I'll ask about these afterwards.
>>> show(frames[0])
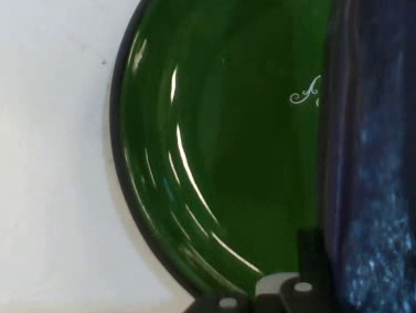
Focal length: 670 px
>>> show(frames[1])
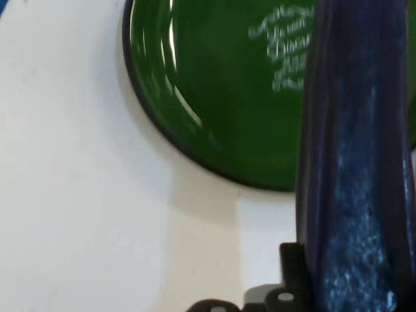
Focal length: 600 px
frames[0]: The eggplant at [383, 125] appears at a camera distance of 158 mm.
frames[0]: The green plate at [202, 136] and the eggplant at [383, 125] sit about 168 mm from each other.
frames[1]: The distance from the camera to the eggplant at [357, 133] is 158 mm.
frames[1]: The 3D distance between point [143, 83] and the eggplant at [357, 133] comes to 247 mm.
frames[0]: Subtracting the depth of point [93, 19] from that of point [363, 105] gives -185 mm.
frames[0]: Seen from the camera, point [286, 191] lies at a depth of 313 mm.
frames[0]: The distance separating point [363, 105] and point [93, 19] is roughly 216 mm.
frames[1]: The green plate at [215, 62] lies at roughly 416 mm from the camera.
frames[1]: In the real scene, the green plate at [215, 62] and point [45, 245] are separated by 165 mm, point to point.
